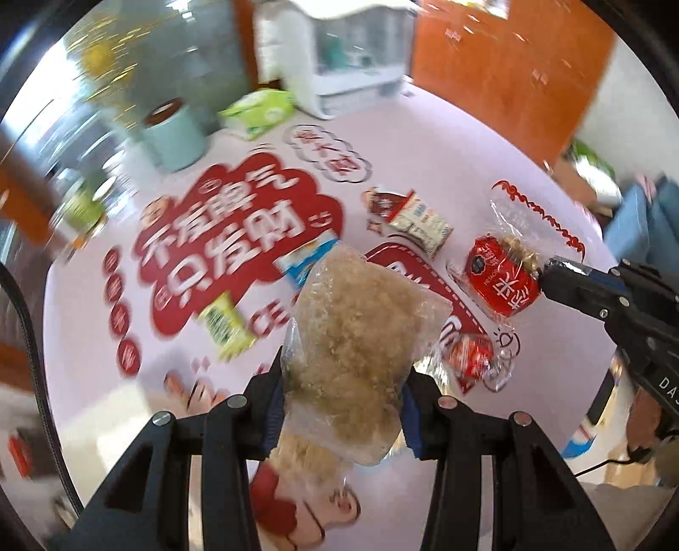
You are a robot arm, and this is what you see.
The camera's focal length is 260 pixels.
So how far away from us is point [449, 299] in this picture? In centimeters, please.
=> about 29.8 cm
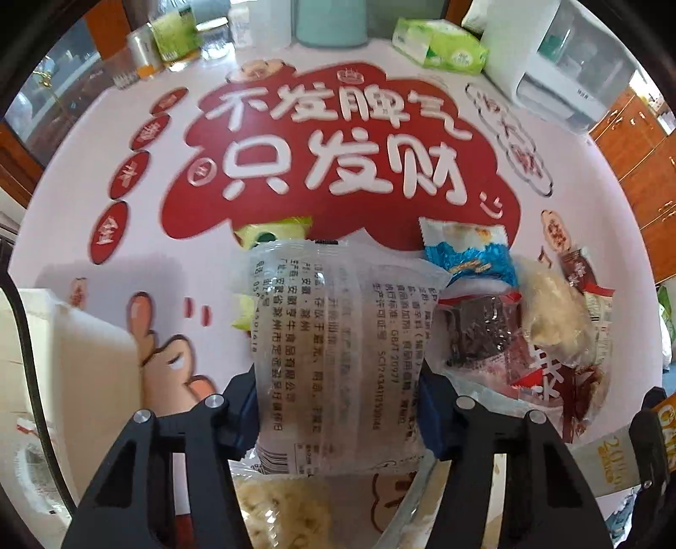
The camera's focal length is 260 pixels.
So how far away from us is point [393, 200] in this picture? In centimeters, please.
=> about 18.3 cm
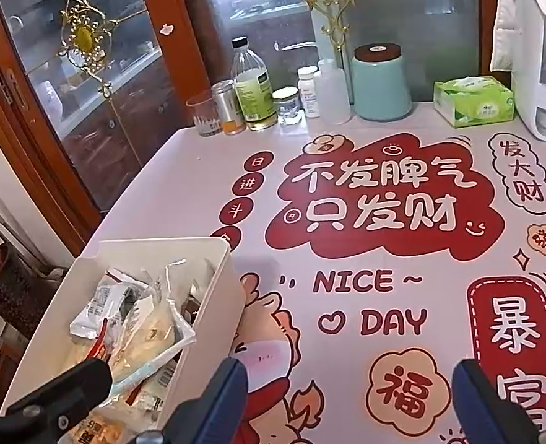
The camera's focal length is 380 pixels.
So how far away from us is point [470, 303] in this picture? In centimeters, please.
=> about 35.3 cm
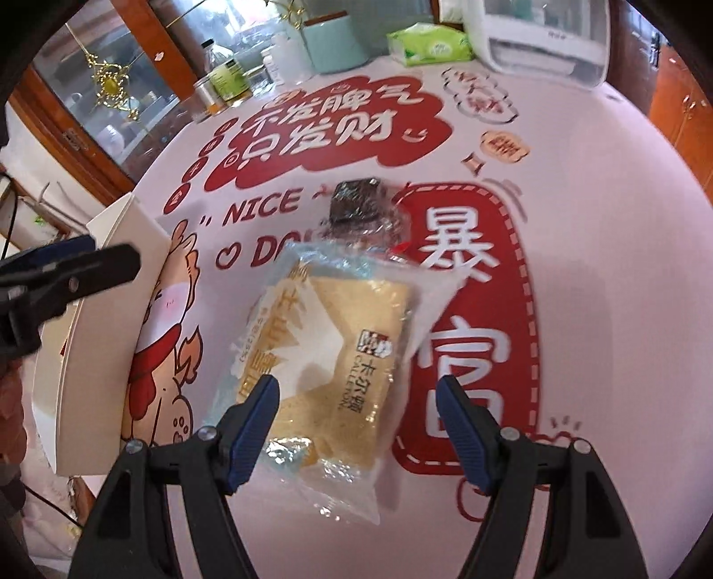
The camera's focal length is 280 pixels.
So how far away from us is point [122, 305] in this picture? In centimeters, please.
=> about 19.9 cm
